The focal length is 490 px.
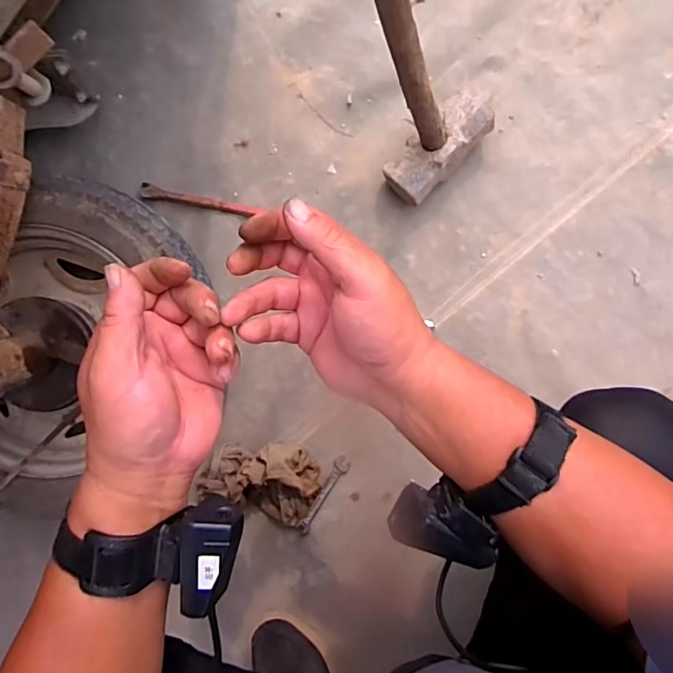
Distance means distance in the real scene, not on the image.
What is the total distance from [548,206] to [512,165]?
3.03 inches

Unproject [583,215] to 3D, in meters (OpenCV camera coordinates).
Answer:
(0.343, -0.168, 0.685)

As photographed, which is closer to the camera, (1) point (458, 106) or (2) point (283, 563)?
(1) point (458, 106)

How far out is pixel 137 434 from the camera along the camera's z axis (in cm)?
27.0

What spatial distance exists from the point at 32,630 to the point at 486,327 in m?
0.582

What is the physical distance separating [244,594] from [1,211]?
1.877 ft

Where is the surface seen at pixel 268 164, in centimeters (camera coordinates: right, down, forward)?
(-9.7, -24.4, 70.1)

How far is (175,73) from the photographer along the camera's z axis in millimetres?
693

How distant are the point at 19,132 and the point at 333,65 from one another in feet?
1.334

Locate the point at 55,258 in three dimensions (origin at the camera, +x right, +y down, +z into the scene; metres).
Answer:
(-0.369, -0.103, 0.650)

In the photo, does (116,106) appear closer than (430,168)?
No

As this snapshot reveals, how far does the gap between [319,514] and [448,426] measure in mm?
457

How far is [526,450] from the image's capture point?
281mm

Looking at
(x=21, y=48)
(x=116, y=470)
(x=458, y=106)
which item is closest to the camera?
(x=116, y=470)

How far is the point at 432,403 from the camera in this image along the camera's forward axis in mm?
288

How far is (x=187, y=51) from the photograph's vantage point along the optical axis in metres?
0.694

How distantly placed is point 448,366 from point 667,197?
58.8 cm

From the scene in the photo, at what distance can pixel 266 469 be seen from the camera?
25.22 inches

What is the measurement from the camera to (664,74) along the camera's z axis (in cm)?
67.6

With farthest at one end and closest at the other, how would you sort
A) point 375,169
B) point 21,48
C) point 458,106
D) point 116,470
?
point 375,169 > point 458,106 > point 21,48 > point 116,470

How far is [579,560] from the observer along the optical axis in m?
0.275

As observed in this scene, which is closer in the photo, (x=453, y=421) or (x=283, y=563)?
(x=453, y=421)

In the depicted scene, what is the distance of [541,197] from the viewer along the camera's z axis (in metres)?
0.686
